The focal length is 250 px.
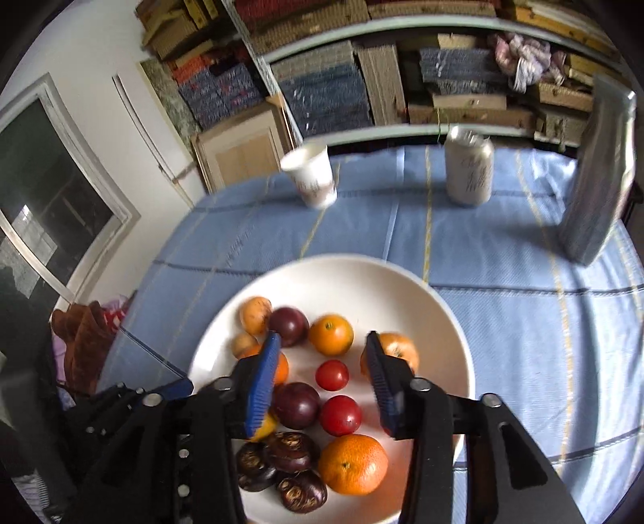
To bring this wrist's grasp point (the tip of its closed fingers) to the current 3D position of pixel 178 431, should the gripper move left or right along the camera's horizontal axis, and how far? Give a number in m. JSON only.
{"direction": "left", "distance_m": 0.052}

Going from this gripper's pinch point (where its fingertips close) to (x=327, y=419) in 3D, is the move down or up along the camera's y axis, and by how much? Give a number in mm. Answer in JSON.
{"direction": "down", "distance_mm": 67}

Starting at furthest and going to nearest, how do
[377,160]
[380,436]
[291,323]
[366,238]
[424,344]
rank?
[377,160] > [366,238] > [291,323] > [424,344] > [380,436]

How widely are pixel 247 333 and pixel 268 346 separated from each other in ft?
0.439

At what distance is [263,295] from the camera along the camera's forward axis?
0.263 metres

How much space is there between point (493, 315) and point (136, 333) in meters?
0.520

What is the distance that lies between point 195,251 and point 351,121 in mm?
993

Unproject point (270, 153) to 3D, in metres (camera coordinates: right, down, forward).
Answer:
(-0.267, -0.604, 1.115)

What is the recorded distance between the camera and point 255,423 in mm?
72

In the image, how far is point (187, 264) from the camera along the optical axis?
0.413m

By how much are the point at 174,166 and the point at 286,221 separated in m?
1.269

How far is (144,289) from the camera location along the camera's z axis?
16.05 inches

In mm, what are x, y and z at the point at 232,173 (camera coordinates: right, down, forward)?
(-512, -568, 1243)

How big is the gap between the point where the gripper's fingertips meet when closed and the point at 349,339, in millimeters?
72

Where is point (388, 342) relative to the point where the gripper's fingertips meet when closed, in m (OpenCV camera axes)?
(0.045, 0.012, 0.041)

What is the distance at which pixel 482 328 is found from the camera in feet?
0.612

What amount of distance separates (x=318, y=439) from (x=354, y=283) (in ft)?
0.483

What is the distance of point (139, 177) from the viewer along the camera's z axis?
99.0 cm

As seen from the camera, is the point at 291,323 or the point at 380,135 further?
the point at 380,135

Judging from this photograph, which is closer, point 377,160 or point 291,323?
point 291,323

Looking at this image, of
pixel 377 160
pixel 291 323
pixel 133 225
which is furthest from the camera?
pixel 133 225

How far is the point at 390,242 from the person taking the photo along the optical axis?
0.285m

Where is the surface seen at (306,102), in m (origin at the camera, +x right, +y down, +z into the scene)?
(-0.084, -0.831, 0.984)

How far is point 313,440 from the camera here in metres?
0.170

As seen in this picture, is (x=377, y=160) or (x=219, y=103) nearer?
(x=377, y=160)

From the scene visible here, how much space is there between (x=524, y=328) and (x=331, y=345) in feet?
0.587

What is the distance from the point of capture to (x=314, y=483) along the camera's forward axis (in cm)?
13.1
